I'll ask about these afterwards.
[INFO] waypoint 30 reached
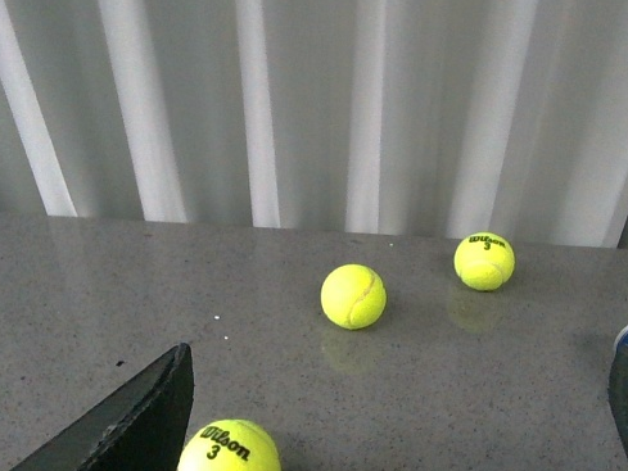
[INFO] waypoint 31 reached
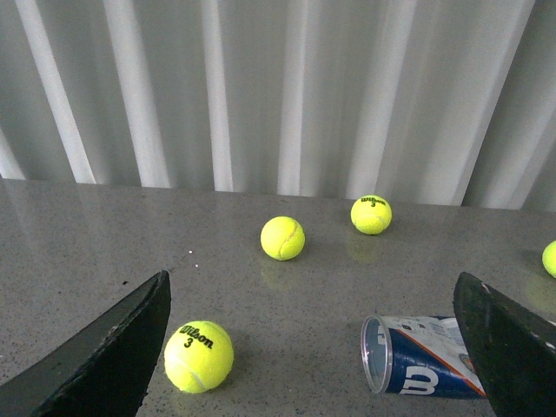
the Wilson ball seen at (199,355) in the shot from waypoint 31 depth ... 0.32m.
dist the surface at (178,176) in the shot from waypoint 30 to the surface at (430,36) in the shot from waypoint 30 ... 0.37m.
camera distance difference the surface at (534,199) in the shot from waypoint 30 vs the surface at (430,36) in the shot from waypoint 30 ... 0.10m.
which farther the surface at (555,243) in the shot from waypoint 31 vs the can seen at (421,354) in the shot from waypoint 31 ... The surface at (555,243) in the shot from waypoint 31.
